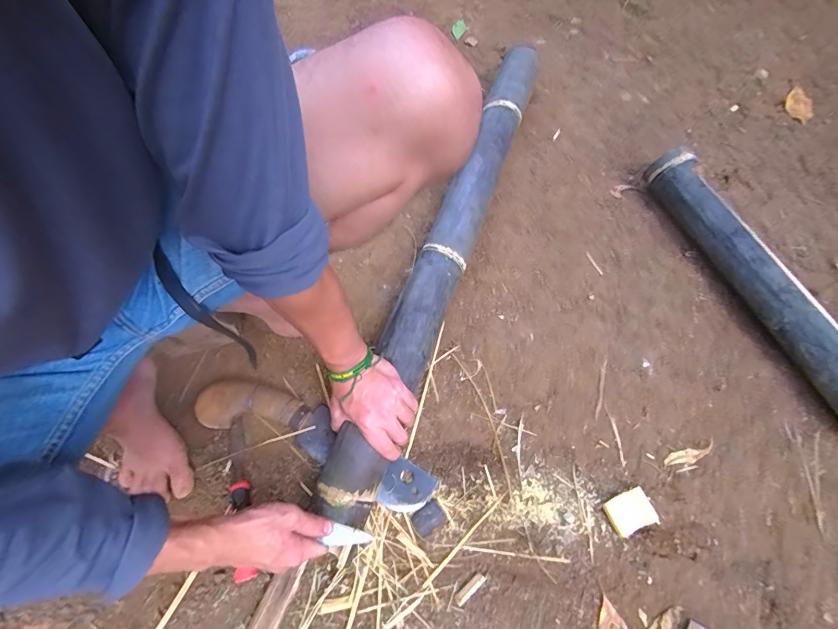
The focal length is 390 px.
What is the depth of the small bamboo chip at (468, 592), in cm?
50.6
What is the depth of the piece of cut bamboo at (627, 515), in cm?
53.0
